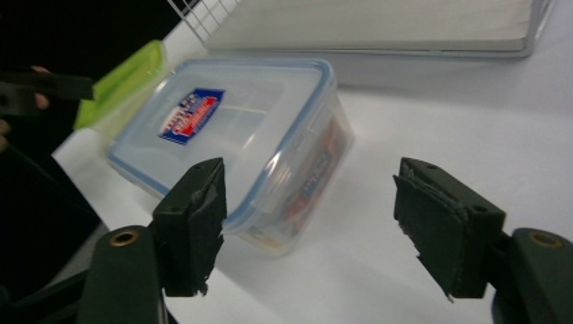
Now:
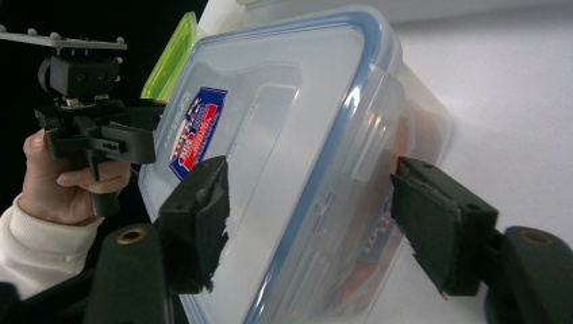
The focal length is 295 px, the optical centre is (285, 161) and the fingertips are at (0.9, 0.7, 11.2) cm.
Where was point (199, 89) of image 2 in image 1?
[194, 89]
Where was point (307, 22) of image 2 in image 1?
[286, 62]
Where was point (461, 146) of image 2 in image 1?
[357, 148]
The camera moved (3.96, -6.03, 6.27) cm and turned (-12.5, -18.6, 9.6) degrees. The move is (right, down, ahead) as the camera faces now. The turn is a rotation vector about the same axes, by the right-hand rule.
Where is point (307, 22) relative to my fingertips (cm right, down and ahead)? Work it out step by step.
Same point in image 1: (286, 62)
Lens distortion: small
Without the rotation = (286, 62) rotated by (12.5, 18.6, -9.6) degrees = (365, -31)
Disparity in x = 365 - 307 = 58 px
Pixels from centre = 365 - 285 = 80 px
Depth = (focal length * move right - pixels from centre * move ahead) / disparity = (295 * 3.96 - 80 * 6.27) / 58 = (1168.2 - 501.6) / 58 = 666.6 / 58 = 11.5 cm
Right of the camera = (x - centre x) * depth / focal length = (307 - 285) * 11.5 / 295 = 0.9 cm
Down from the camera = (y - centre y) * depth / focal length = (22 - 161) * 11.5 / 295 = -5.4 cm
From the fingertips = (right, down, depth) - fingertips = (0.9, -5.4, 11.5) - (0.9, 0.7, 11.2) = (0.0, -6.1, 0.3) cm
Is that point where the fingertips would close? no
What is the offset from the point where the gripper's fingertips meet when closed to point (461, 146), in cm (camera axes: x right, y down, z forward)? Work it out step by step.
Same point in image 1: (357, 148)
Lens distortion: small
Without the rotation = (357, 148) rotated by (12.5, 18.6, -9.6) degrees = (467, 51)
Disparity in y = 51 - 146 = -95 px
Pixels from centre = 51 - 161 = -110 px
Depth = (focal length * move down - pixels from centre * move ahead) / disparity = (295 * (-6.03) - (-110) * 6.27) / (-95) = (-1778.85 - (-689.7)) / (-95) = -1089.15 / (-95) = 11.5 cm
Right of the camera = (x - centre x) * depth / focal length = (461 - 285) * 11.5 / 295 = 6.9 cm
Down from the camera = (y - centre y) * depth / focal length = (146 - 161) * 11.5 / 295 = -0.6 cm
From the fingertips = (right, down, depth) - fingertips = (6.9, -0.6, 11.5) - (0.9, 0.7, 11.2) = (6.0, -1.3, 0.3) cm
Is that point where the fingertips would close? no
